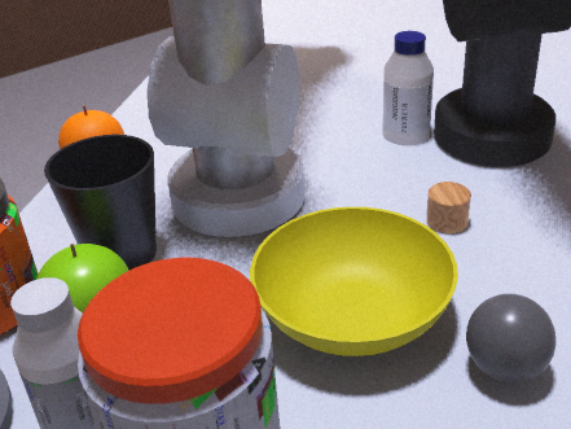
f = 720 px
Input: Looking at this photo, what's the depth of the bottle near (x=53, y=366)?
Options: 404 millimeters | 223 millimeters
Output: 404 millimeters
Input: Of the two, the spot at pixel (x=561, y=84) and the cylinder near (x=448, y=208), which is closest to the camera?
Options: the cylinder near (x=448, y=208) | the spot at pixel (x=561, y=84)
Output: the cylinder near (x=448, y=208)
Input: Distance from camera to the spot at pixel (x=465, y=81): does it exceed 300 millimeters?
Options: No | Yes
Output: Yes
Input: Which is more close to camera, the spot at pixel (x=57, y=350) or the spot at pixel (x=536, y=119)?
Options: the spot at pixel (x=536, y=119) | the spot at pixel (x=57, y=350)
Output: the spot at pixel (x=57, y=350)
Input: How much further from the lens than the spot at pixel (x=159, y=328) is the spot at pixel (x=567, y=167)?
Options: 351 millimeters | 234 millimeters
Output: 351 millimeters
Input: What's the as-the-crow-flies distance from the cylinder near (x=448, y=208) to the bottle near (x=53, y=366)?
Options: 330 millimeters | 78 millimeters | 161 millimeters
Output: 330 millimeters
